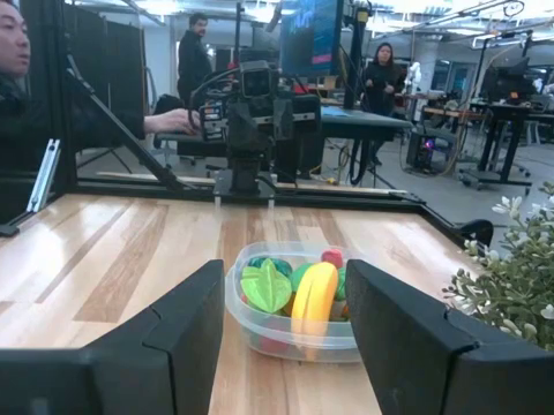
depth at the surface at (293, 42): 128.4 centimetres
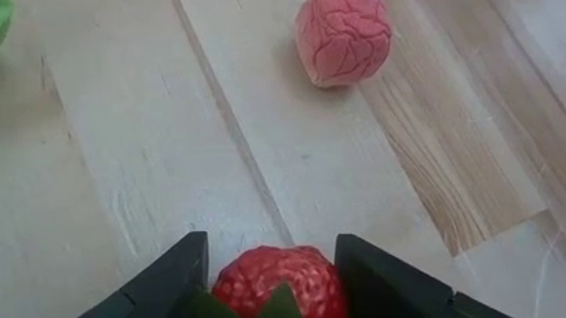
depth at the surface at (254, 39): 14.2 centimetres
